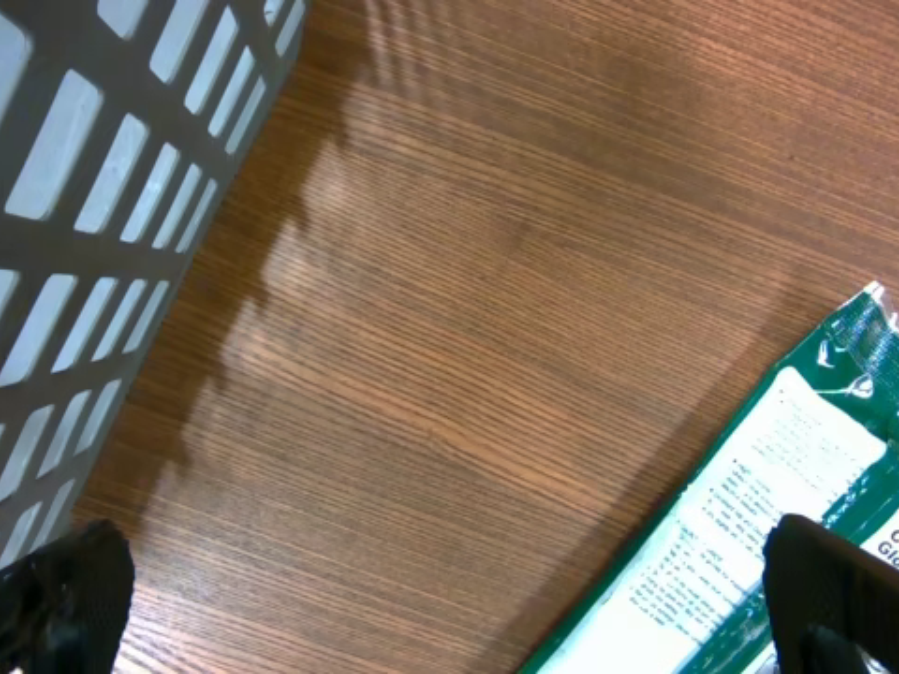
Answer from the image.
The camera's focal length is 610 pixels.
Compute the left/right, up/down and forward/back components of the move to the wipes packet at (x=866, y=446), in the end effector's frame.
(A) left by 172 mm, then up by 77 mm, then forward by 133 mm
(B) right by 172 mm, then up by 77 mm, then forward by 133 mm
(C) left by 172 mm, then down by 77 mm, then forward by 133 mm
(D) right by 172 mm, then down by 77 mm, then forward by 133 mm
D
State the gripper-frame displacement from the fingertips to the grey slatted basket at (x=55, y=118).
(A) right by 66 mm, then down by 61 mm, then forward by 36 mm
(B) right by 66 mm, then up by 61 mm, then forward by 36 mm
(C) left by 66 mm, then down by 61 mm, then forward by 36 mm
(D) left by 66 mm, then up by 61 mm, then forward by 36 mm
D
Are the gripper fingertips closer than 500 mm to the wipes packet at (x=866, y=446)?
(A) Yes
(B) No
A
